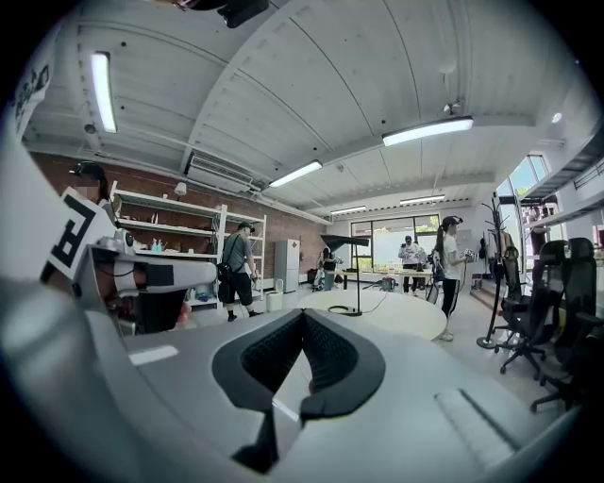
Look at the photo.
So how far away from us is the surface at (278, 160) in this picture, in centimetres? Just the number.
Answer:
238.8
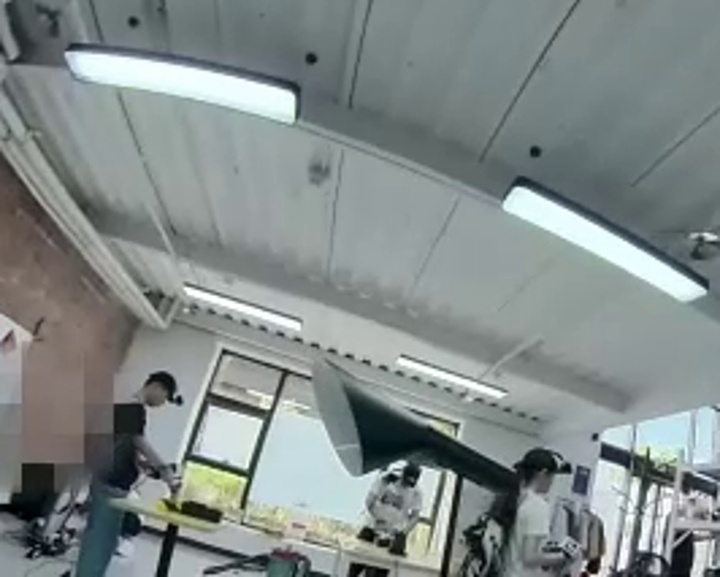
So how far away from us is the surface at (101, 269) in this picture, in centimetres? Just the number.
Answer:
391.8
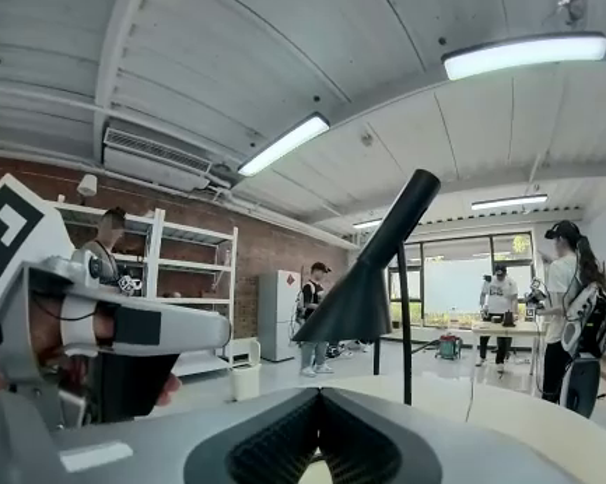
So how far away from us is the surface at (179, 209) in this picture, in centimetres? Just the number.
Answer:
279.5
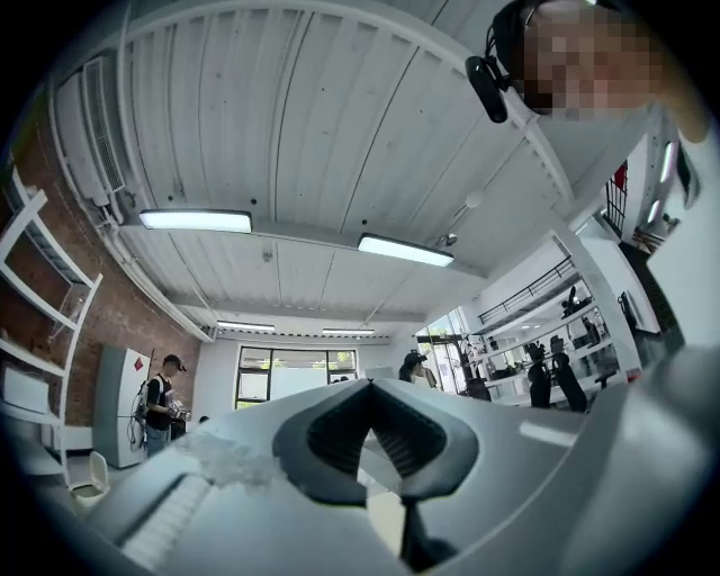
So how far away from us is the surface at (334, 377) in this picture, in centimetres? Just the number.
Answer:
433.8
